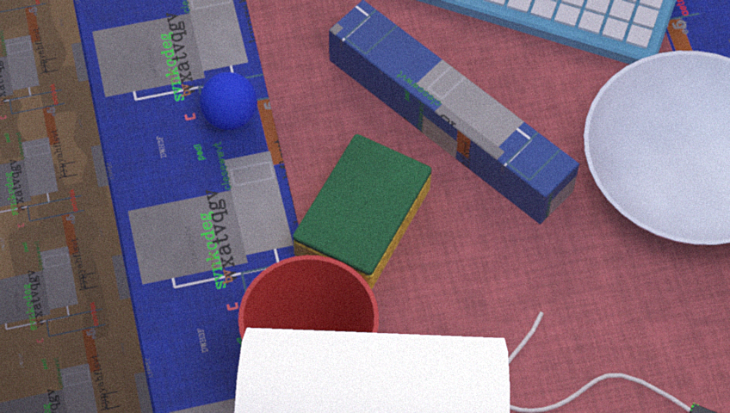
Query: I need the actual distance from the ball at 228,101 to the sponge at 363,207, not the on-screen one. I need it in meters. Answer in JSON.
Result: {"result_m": 0.13}
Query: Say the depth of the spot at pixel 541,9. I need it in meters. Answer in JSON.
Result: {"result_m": 1.35}
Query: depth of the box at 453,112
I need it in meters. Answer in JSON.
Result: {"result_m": 1.28}
